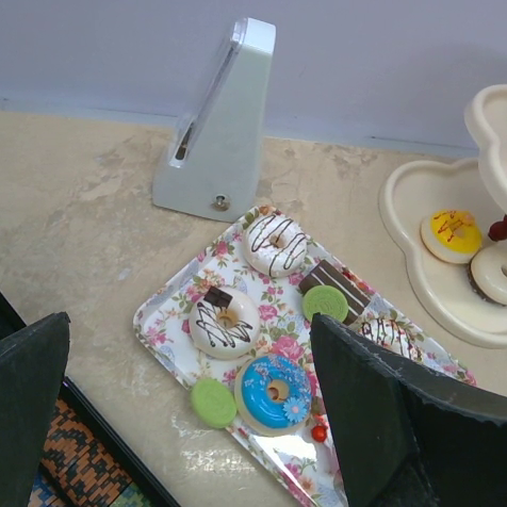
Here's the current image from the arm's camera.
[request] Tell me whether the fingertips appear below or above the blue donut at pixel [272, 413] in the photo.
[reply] In the photo, the fingertips are above the blue donut at pixel [272, 413].
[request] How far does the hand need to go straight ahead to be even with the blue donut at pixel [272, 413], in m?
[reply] 0.050 m ahead.
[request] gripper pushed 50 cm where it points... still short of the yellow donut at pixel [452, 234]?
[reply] No.
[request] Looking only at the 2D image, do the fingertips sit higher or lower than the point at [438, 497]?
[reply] In the 2D image, the fingertips appear higher than the point at [438, 497].
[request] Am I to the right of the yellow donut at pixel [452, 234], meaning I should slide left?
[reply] No.
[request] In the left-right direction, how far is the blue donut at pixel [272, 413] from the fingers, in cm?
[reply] My estimate is 5.9 cm right.
